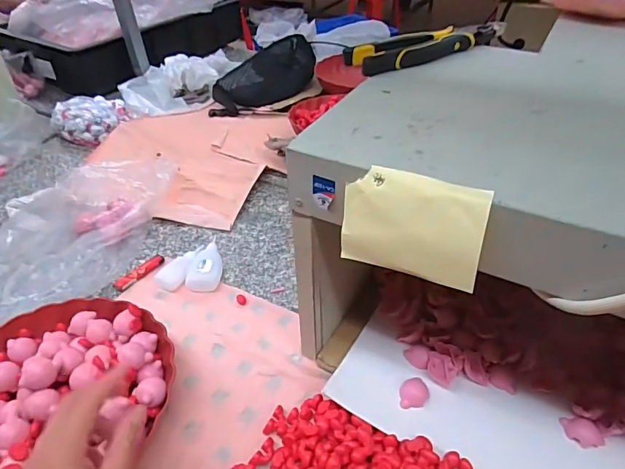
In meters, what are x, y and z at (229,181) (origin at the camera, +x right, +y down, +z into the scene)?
(-0.142, -0.090, 0.754)

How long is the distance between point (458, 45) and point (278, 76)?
71.7cm

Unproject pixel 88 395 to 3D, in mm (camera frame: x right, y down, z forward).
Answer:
(-168, 121, 333)

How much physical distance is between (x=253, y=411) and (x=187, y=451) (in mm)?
74

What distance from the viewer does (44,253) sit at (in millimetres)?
656

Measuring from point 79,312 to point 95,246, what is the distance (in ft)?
0.477

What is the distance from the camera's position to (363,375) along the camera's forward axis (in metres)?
0.474

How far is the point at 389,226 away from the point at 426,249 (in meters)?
0.030

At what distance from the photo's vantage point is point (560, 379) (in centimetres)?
45.3

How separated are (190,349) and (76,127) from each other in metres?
0.618

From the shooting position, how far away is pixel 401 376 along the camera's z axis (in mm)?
472

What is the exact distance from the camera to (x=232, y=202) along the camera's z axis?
747 millimetres

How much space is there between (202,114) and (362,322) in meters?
0.668

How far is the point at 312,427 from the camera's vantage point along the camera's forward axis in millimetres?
428

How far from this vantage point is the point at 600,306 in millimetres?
276

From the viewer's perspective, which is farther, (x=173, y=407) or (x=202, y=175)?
(x=202, y=175)

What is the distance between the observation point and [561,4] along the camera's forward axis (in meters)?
0.611

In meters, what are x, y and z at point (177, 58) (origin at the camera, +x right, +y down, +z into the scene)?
(-0.307, -0.400, 1.009)

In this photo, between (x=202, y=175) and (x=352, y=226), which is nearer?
(x=352, y=226)

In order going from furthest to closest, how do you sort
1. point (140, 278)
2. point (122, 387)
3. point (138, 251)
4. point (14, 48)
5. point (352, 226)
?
point (14, 48)
point (138, 251)
point (140, 278)
point (122, 387)
point (352, 226)

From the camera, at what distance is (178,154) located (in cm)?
84.5

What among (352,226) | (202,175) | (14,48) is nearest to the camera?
(352,226)

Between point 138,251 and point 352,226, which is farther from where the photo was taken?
point 138,251
